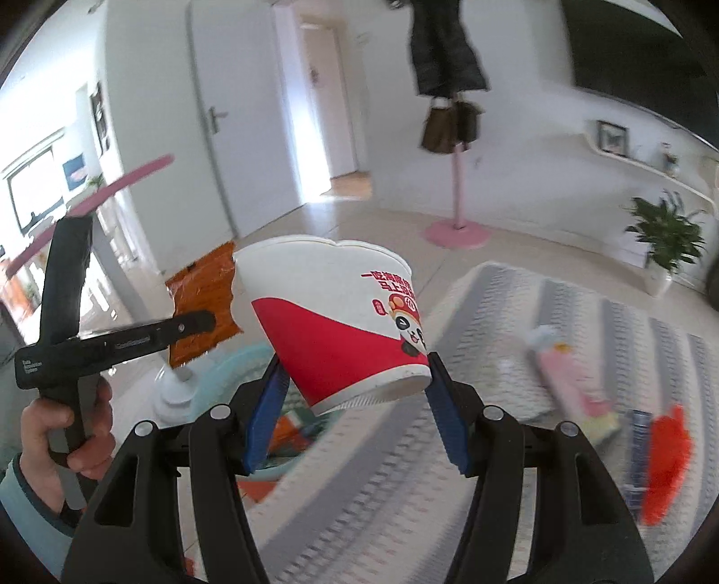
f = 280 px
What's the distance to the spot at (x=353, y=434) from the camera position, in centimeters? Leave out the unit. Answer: 27.3
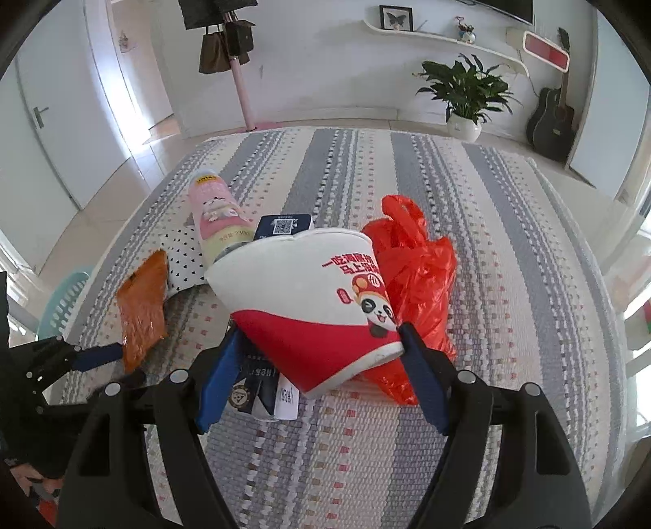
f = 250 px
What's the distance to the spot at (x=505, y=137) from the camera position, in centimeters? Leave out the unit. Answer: 122.6
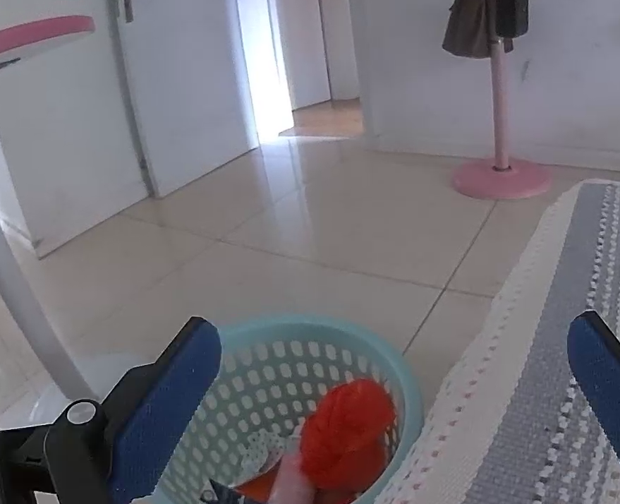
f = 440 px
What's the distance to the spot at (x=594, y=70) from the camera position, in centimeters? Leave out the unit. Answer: 124.5
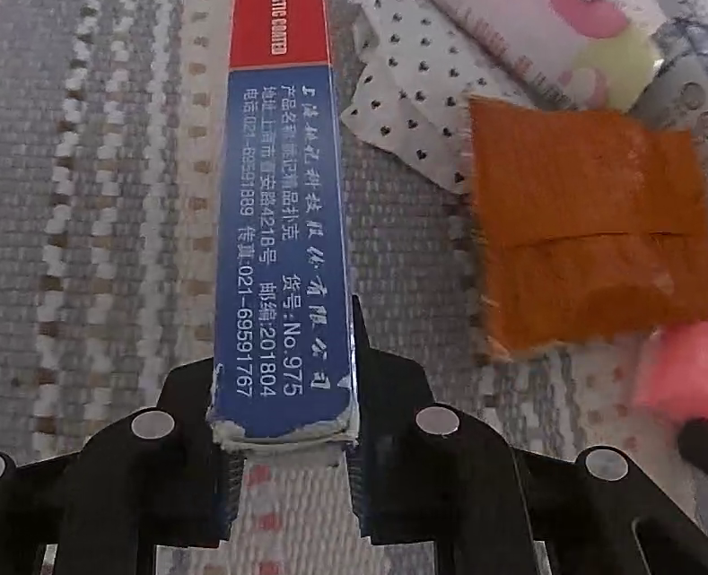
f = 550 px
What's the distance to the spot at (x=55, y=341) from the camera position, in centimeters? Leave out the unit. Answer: 12.6
